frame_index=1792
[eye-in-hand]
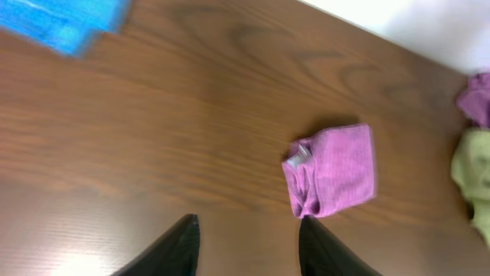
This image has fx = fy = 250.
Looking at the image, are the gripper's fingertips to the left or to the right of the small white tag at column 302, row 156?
left
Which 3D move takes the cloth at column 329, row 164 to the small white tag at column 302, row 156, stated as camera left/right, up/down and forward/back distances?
left by 4.3 cm, then up by 1.2 cm, then back by 0.7 cm
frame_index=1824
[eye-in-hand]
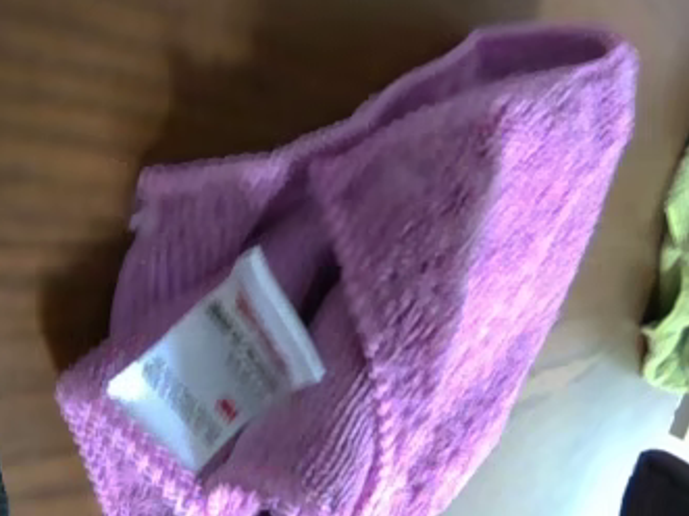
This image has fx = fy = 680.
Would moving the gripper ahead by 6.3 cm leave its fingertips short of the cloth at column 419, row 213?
no
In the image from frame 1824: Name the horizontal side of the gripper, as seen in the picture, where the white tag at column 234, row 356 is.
left
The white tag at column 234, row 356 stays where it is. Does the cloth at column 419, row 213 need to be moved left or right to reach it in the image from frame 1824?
left
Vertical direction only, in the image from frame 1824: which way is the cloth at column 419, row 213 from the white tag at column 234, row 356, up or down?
up
